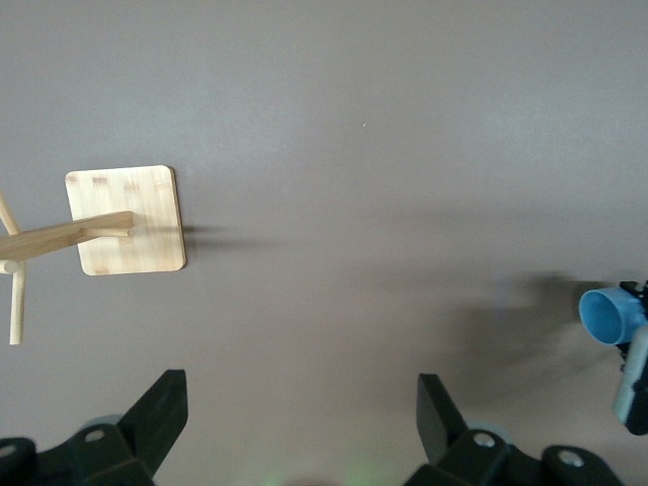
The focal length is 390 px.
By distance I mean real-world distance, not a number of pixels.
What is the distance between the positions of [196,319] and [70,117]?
35.4cm

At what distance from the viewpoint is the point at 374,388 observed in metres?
0.652

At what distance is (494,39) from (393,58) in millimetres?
144

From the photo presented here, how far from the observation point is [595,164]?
579 millimetres

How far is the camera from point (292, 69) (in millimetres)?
557

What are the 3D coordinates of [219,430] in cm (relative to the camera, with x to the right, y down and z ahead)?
(-18.5, 31.5, 66.9)

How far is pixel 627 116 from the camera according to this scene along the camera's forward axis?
56.6 centimetres

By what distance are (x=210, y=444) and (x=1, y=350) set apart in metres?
0.377

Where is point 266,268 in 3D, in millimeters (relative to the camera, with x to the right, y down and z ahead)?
(-94, 33, 614)

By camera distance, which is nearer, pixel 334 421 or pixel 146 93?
pixel 146 93

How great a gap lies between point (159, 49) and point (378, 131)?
1.091 ft

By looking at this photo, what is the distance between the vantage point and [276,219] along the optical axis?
0.598 meters

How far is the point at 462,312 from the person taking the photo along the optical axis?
626mm

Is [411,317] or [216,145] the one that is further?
[411,317]

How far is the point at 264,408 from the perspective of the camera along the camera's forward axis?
2.167ft

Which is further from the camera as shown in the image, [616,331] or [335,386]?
[335,386]

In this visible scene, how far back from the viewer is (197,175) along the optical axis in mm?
586

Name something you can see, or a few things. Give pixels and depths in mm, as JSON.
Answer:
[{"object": "cup", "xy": [608, 317], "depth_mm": 536}]
